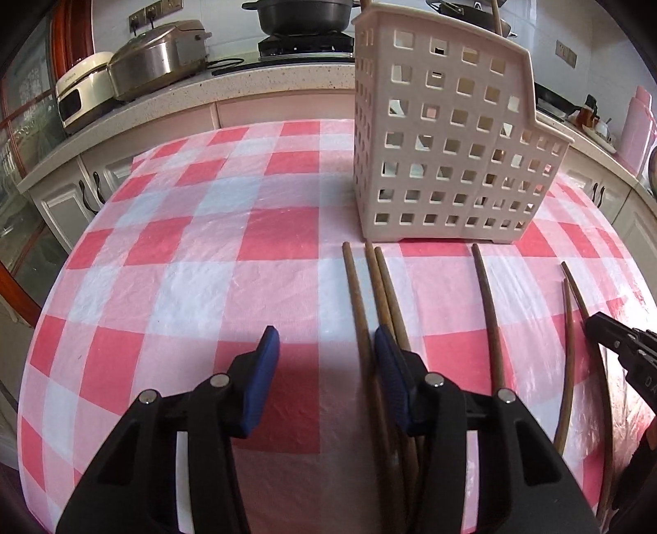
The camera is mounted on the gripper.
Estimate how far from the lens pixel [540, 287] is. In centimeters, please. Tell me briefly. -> Pixel [540, 287] sits 14.8cm from the camera.
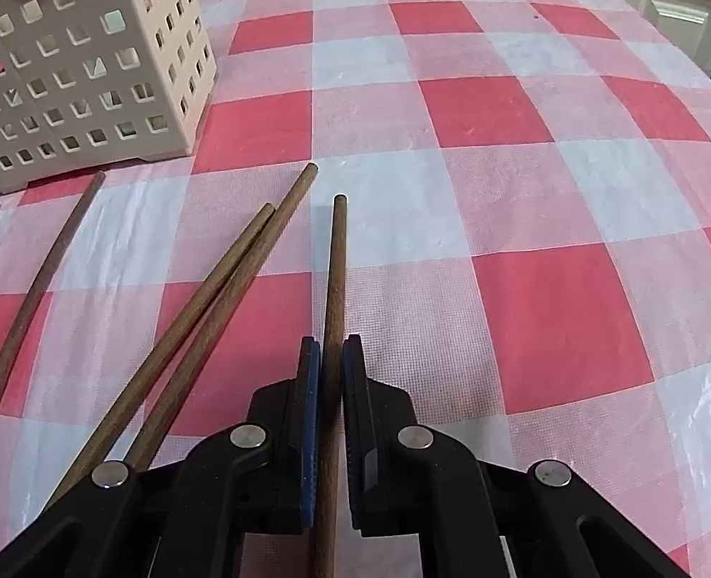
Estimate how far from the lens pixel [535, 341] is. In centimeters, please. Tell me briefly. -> Pixel [535, 341] sits 13.4cm from the camera.
